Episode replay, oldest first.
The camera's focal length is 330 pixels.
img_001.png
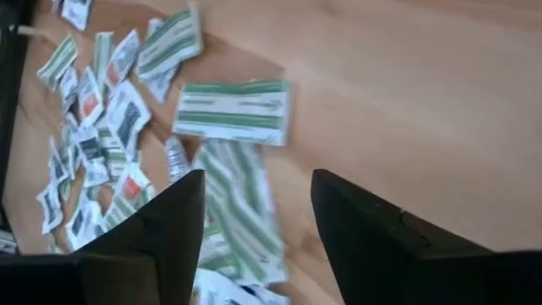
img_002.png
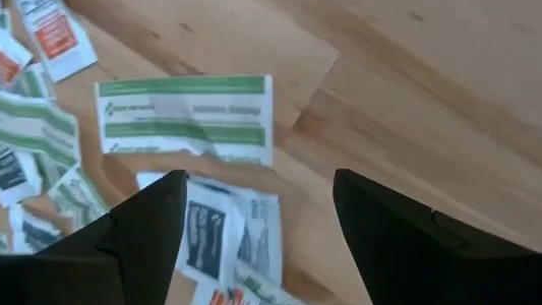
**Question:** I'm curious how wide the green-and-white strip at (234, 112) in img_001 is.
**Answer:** 1.3 inches

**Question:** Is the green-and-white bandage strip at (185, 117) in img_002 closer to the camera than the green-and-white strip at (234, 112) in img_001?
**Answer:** Yes

